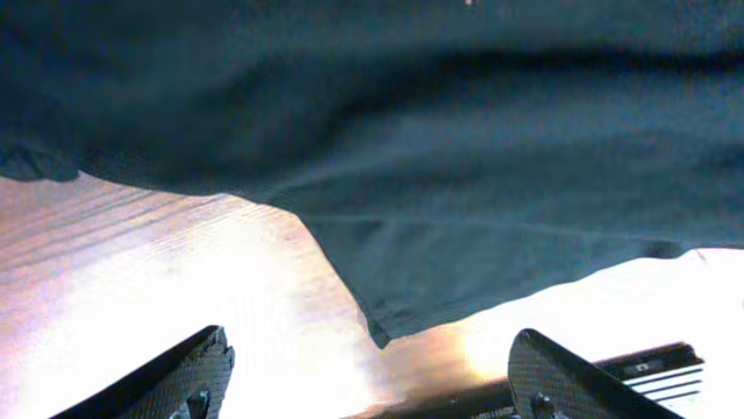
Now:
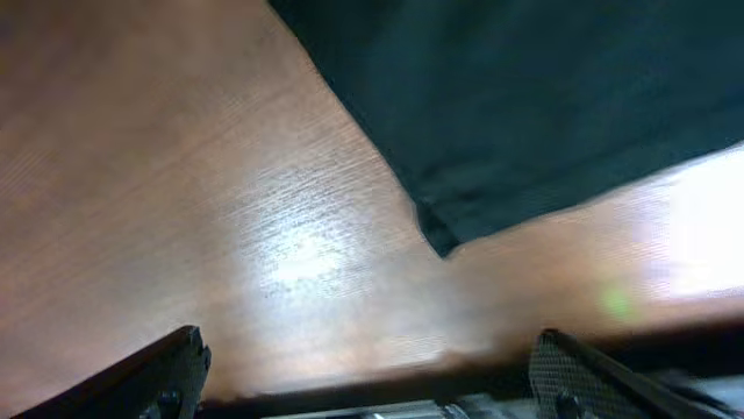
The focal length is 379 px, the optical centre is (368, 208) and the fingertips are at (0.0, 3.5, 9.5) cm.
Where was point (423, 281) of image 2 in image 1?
[362, 361]
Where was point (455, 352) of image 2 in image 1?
[378, 405]
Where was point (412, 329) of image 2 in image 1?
[350, 391]
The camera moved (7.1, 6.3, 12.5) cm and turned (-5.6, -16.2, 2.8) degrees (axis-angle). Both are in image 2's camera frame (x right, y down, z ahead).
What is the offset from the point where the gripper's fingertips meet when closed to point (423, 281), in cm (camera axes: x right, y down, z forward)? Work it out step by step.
Same point in image 1: (362, 361)
Lens distortion: small
With the camera's turn undone = (362, 361) rotated by (5.6, 16.2, -2.8) degrees = (477, 322)
Parallax in x = 477 - 423 = 54 px
Pixels from centre = 477 - 368 = 109 px
Depth = (focal length * move right - pixels from centre * move ahead) / parallax = (379 * 7.1 - 109 * 12.5) / 54 = (2690.9 - 1362.5) / 54 = 1328.4 / 54 = 24.6 cm
Right of the camera = (x - centre x) * depth / focal length = (423 - 368) * 24.6 / 379 = 3.6 cm
Down from the camera = (y - centre y) * depth / focal length = (281 - 208) * 24.6 / 379 = 4.7 cm
From the fingertips = (right, down, depth) - fingertips = (3.6, 4.7, 24.6) - (0.0, 3.5, 9.5) = (3.6, 1.2, 15.1) cm
Between the fingers? no
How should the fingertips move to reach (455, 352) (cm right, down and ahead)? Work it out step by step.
Same point in image 1: (378, 405)
Lens distortion: small
With the camera's turn undone = (378, 405) rotated by (5.6, 16.2, -2.8) degrees = (495, 365)
Parallax in x = 495 - 455 = 40 px
Pixels from centre = 495 - 368 = 127 px
Depth = (focal length * move right - pixels from centre * move ahead) / parallax = (379 * 7.1 - 127 * 12.5) / 40 = (2690.9 - 1587.5) / 40 = 1103.4 / 40 = 27.6 cm
Right of the camera = (x - centre x) * depth / focal length = (455 - 368) * 27.6 / 379 = 6.3 cm
Down from the camera = (y - centre y) * depth / focal length = (352 - 208) * 27.6 / 379 = 10.5 cm
From the fingertips = (right, down, depth) - fingertips = (6.3, 10.5, 27.6) - (0.0, 3.5, 9.5) = (6.3, 7.0, 18.1) cm
Between the fingers? no
